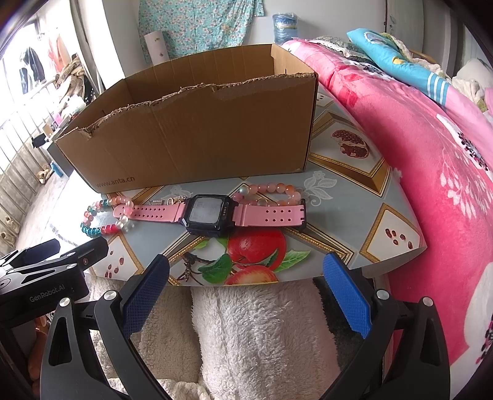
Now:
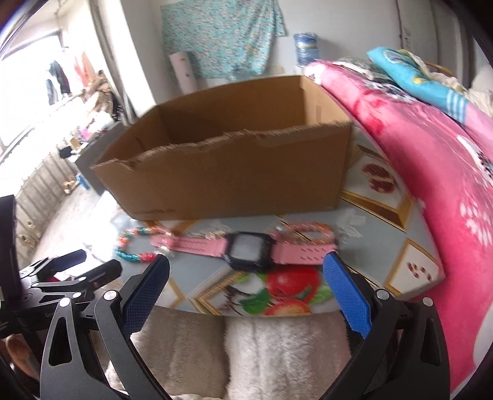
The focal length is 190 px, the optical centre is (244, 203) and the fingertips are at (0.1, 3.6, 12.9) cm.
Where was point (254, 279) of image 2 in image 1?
[214, 245]
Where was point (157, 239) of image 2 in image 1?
[119, 210]
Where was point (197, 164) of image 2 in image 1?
[153, 124]
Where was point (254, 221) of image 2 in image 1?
[215, 184]
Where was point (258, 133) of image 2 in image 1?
[214, 85]
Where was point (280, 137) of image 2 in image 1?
[236, 87]
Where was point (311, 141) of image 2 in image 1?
[271, 92]
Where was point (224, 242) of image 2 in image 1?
[182, 206]
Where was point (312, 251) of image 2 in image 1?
[278, 213]
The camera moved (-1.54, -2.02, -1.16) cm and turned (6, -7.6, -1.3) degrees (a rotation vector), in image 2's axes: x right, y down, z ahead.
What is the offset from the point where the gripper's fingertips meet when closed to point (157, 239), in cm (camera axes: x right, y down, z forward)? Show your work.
In image 1: (119, 210)
Lens distortion: too large to triangulate
Estimated depth ≈ 23.2 cm
Right of the camera ≈ -11.6 cm
Down from the camera ≈ 4.8 cm
From the fingertips = (right, down, depth) - fingertips = (-11.6, 4.8, 23.2) - (0.1, 3.6, 12.9) = (-11.7, 1.2, 10.3) cm
Would the fingertips close on that exact spot? no
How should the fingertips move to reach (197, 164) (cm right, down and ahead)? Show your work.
In image 1: (153, 124)
Lens distortion: too large to triangulate
Estimated depth ≈ 17.1 cm
Right of the camera ≈ -4.4 cm
Down from the camera ≈ -3.7 cm
From the fingertips = (right, down, depth) - fingertips = (-4.4, -3.7, 17.1) - (0.1, 3.6, 12.9) = (-4.5, -7.3, 4.2) cm
Would the fingertips close on that exact spot? no
